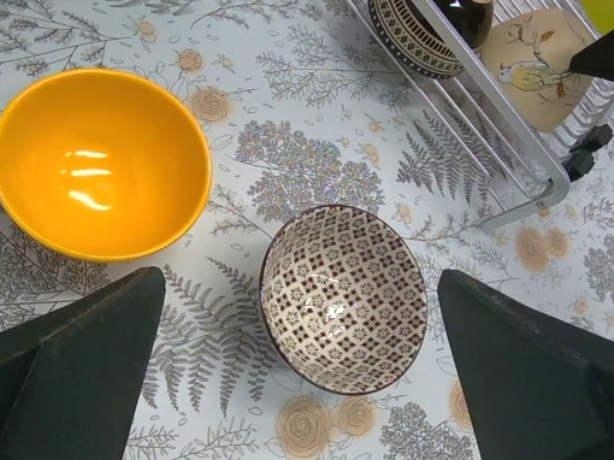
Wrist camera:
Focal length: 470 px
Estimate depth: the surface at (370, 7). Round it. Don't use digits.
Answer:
Thirty-nine centimetres
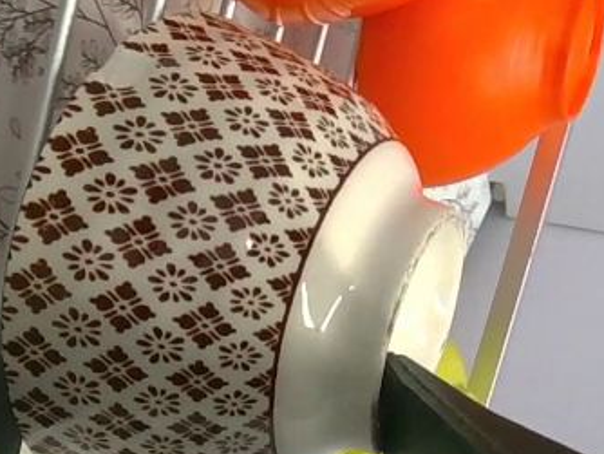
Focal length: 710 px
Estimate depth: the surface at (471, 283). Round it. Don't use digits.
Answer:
Sixty centimetres
